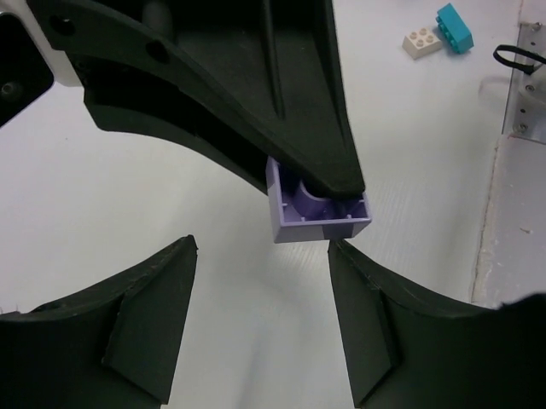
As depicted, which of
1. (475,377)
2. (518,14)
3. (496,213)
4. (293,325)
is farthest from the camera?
(518,14)

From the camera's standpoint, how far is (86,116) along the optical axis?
1.552ft

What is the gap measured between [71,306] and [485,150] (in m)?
0.466

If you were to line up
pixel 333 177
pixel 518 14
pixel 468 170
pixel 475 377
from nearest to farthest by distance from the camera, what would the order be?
pixel 475 377, pixel 333 177, pixel 468 170, pixel 518 14

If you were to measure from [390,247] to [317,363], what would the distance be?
14.7cm

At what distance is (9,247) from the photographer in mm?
404

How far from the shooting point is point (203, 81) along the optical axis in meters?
0.113

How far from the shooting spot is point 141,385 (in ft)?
0.296

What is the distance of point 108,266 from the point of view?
0.386 m

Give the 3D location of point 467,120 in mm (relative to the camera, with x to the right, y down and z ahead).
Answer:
(248, -110, 431)

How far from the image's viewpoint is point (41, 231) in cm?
40.9

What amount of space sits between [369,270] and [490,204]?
0.357 m

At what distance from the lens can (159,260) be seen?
115mm

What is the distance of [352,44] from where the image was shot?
49.3 cm

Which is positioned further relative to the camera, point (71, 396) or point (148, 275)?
point (148, 275)

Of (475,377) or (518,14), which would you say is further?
(518,14)

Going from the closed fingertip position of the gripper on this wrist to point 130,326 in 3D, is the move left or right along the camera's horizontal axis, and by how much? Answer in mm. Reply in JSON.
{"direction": "left", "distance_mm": 30}

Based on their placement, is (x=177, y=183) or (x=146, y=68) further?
(x=177, y=183)

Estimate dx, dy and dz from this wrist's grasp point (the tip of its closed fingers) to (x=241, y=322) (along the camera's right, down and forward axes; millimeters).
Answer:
(-31, 106, 204)

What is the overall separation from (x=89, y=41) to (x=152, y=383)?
116 millimetres

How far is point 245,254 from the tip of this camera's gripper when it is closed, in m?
0.237

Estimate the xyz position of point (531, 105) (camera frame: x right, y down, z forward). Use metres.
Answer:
(0.325, -0.127, 0.420)

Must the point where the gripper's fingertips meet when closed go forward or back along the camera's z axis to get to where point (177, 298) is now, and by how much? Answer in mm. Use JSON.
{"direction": "back", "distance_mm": 26}

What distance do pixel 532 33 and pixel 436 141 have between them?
23.4 centimetres

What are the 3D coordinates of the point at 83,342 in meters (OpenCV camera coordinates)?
(-0.037, 0.027, 0.064)

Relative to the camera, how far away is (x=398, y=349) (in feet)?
0.226

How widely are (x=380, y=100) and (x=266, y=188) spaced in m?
0.367
